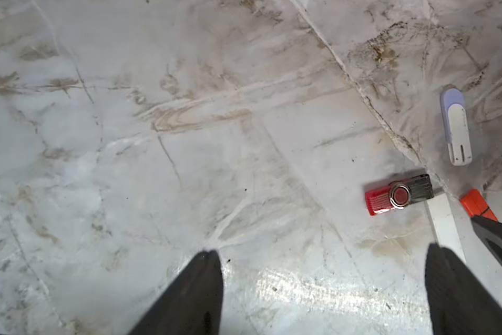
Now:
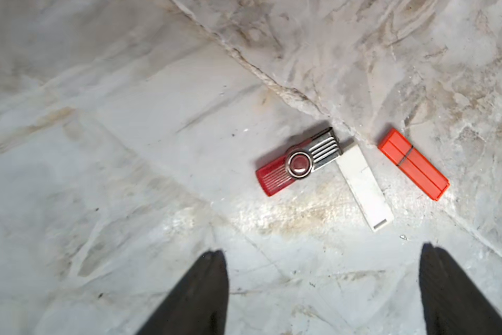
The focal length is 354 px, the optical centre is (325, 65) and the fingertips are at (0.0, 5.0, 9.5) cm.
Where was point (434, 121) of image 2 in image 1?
out of view
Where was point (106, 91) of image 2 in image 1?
[275, 104]
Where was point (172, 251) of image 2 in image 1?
[287, 241]
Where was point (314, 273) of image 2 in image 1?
[391, 296]
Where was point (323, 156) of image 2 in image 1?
[417, 196]
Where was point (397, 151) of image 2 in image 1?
[475, 208]
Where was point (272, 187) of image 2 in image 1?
[375, 209]
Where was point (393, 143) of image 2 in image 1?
[473, 200]
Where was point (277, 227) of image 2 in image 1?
[370, 245]
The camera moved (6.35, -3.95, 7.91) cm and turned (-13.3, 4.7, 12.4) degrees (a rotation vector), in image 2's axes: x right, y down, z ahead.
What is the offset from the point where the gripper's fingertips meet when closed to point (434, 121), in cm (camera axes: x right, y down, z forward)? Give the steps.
In image 1: out of view, so can't triangulate
Estimated depth ≈ 24.5 cm
Right of the camera ≈ 7.5 cm
Down from the camera ≈ 3.6 cm
Offset = (right, down, depth) - fingertips = (7.5, 3.6, 24.5) - (0.0, 5.0, 9.5) = (7.5, -1.4, 15.0) cm
Between the fingers? no
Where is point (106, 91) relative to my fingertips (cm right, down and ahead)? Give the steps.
In image 1: (275, 104)
Lens distortion: small
Corrected for the turn = (275, 104) rotated by (13.3, -4.7, -12.4) degrees = (246, 35)
Shift in x = 246 - 106 = 140 px
Pixels from centre = 246 - 325 = -79 px
Depth = (focal length * move right - pixels from centre * move ahead) / shift = (354 * 6.35 - (-79) * 7.91) / 140 = (2247.9 - (-624.89)) / 140 = 2872.79 / 140 = 20.5 cm
Right of the camera = (x - centre x) * depth / focal length = (106 - 325) * 20.5 / 354 = -12.7 cm
Down from the camera = (y - centre y) * depth / focal length = (91 - 65) * 20.5 / 354 = 1.5 cm
Offset = (right, down, depth) - fingertips = (-12.7, 1.5, 20.5) - (0.0, 5.0, 9.5) = (-12.7, -3.5, 11.0) cm
Between the fingers? no
